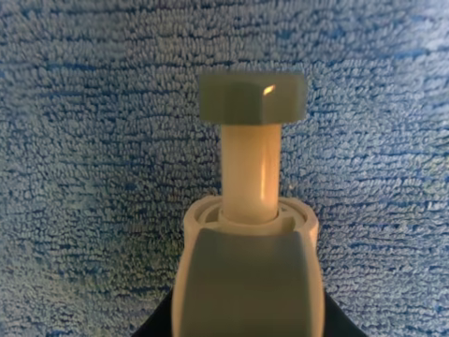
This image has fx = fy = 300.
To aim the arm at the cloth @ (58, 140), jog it 5.5 centimetres left and 4.2 centimetres up.
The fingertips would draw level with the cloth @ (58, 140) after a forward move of 1.1 centimetres.
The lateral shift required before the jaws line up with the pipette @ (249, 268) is 0.4 centimetres right.
